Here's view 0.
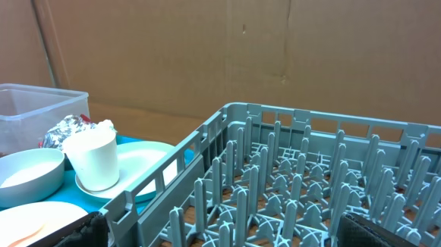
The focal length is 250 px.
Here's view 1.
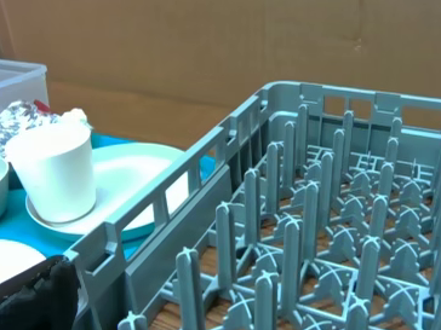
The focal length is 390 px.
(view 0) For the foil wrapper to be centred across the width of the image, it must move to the right.
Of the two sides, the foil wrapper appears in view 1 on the left.
